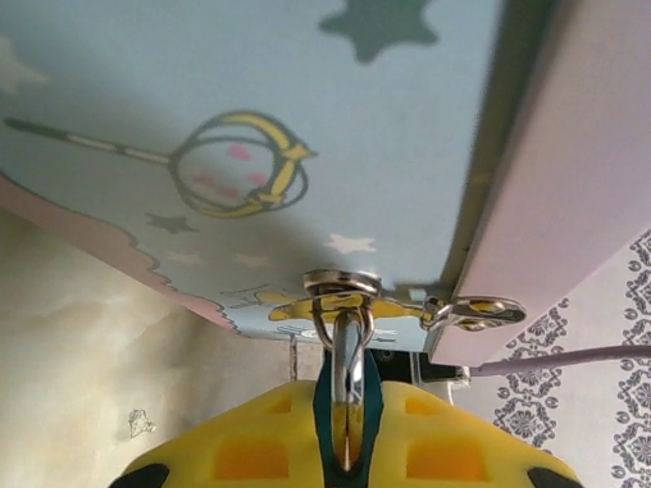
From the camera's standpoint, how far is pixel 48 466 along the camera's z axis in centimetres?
10.6

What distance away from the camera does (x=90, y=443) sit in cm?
11.9

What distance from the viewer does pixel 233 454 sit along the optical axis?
7.4 cm

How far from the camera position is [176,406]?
0.159 metres

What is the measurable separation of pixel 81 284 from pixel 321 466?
0.222 feet

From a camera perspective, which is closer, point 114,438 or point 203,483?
point 203,483

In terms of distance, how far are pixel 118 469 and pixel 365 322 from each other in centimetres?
9.1

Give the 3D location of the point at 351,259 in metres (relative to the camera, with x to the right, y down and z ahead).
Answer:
(0.004, 0.002, 0.074)

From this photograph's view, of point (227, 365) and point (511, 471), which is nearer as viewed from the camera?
point (511, 471)

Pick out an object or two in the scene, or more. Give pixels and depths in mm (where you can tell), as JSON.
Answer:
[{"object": "pale blue cartoon tin", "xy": [236, 69]}, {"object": "teal-blue padlock", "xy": [370, 409], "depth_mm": 81}, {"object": "hasp ring", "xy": [341, 287]}]

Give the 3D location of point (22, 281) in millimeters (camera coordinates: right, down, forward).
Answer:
(-54, 7, 91)

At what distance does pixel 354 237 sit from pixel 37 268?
0.207 ft

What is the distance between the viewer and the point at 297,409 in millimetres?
82

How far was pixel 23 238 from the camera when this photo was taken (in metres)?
0.089

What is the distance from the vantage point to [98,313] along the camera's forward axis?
114 millimetres

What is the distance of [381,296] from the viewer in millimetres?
85

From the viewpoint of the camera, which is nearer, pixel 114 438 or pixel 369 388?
pixel 369 388
